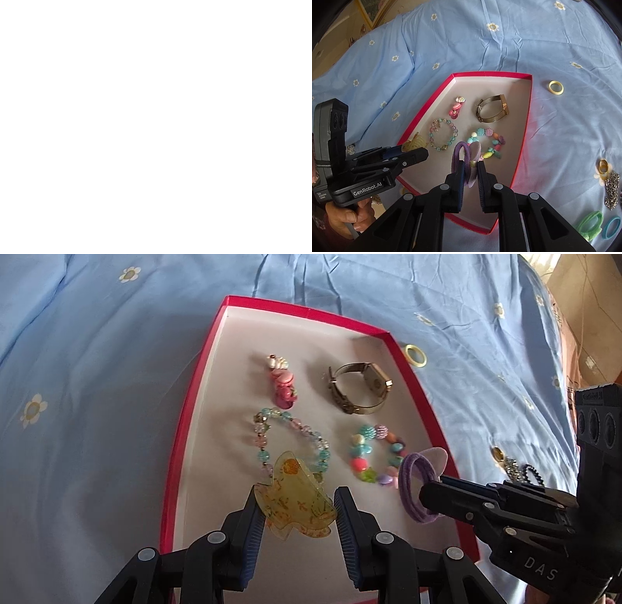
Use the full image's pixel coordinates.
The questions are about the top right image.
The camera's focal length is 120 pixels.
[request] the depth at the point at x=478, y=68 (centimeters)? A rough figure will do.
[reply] 37 centimeters
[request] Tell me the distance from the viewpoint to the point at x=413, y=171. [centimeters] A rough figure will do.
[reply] 19 centimeters
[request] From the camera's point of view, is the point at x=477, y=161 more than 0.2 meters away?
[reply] no
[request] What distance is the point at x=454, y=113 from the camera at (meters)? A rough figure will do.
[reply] 0.23 meters
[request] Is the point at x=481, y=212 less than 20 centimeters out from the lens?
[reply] yes
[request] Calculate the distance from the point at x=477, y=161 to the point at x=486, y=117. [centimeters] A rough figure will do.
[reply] 11 centimeters
